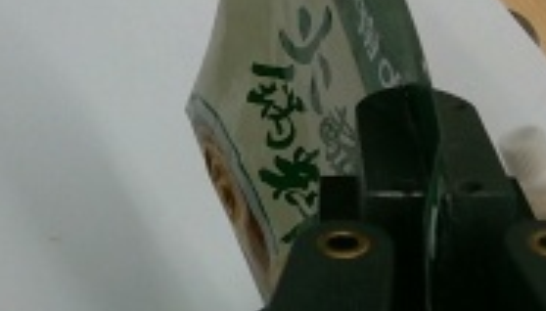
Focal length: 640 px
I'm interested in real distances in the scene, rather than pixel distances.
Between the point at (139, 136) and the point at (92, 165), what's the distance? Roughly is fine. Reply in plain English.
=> It comes to 0.03 metres.
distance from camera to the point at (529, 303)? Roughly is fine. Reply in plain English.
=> 0.06 metres from the camera.
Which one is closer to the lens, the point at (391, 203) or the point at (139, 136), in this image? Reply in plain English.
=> That's the point at (391, 203).
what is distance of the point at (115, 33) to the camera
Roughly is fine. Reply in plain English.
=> 0.38 metres, roughly.
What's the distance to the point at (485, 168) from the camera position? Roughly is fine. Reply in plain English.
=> Approximately 0.08 metres.
